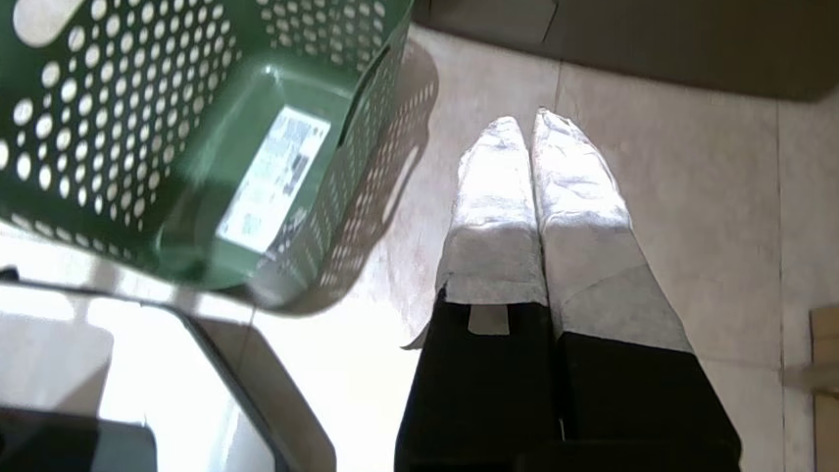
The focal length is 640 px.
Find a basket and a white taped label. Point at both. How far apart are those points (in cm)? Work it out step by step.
Basket: pixel (173, 131), depth ≈ 77.5 cm
White taped label: pixel (287, 152), depth ≈ 85.3 cm
Offset in the image plane ≈ 11.9 cm
Depth offset = 85.3 - 77.5 = 7.8 cm
Straight-line distance = sqrt(offset in the image plane^2 + depth offset^2) = sqrt(11.9^2 + 7.8^2) = 14.2 cm
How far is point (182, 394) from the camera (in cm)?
50.7
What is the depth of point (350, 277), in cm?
80.2
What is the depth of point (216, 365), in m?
0.52
